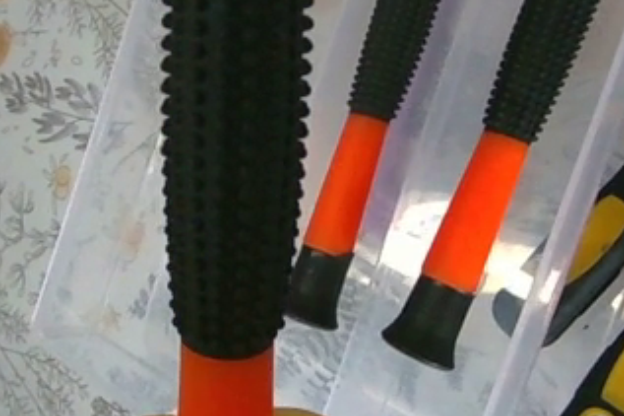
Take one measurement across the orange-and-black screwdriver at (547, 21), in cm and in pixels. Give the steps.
Physical size ≈ 1.3 cm
Endpoints: (521, 11), (583, 36)
Size in the image = √((583 − 521)² + (36 − 11)²) = 67 px
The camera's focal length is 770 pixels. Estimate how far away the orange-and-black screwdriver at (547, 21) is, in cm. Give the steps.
Distance = focal length × physical size ÷ size in the image = 770 × 1.3 ÷ 67 = 14.9 cm
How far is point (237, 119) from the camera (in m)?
0.07
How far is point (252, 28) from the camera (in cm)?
6.6
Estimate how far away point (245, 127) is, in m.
0.07
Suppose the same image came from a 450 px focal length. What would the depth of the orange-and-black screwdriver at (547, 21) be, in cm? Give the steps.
Distance = focal length × physical size ÷ size in the image = 450 × 1.3 ÷ 67 = 8.7 cm
